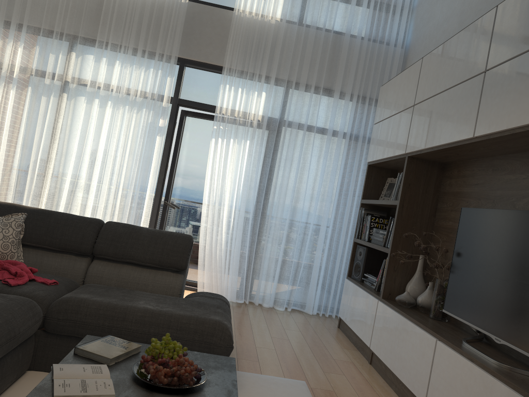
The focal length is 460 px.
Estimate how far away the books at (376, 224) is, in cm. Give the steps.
Edge pixels: (373, 214), (368, 242)
Real span ≈ 26.4 cm
Span in the image = √((373 - 368)² + (242 - 214)²) = 28 px
Depth = focal length · real span / span in the image = 460 · 26.4 / 28 = 433.7 cm
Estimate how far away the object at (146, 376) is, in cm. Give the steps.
Edge pixels: (132, 370), (206, 380)
Real span ≈ 29.6 cm
Span in the image = √((206 - 132)² + (380 - 370)²) = 75 px
Depth = focal length · real span / span in the image = 460 · 29.6 / 75 = 181.5 cm
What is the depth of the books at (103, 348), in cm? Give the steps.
Edge pixels: (74, 352), (140, 344)
Real span ≈ 28.7 cm
Span in the image = √((140 - 74)² + (352 - 344)²) = 66 px
Depth = focal length · real span / span in the image = 460 · 28.7 / 66 = 200.0 cm
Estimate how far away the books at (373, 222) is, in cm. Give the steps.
Edge pixels: (375, 210), (368, 241)
Real span ≈ 31.4 cm
Span in the image = √((375 - 368)² + (241 - 210)²) = 32 px
Depth = focal length · real span / span in the image = 460 · 31.4 / 32 = 451.4 cm
